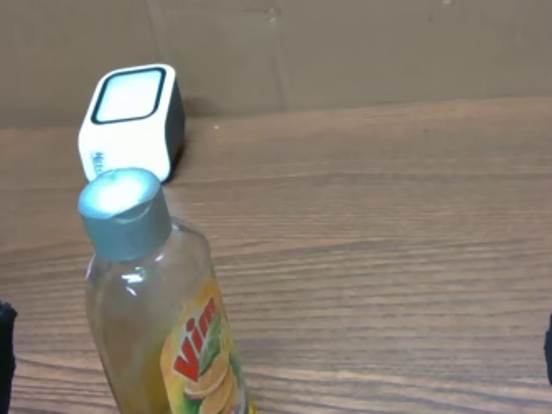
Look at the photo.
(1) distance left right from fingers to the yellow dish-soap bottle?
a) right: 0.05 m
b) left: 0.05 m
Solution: b
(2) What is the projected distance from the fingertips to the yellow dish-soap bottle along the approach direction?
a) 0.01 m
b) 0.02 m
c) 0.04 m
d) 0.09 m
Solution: d
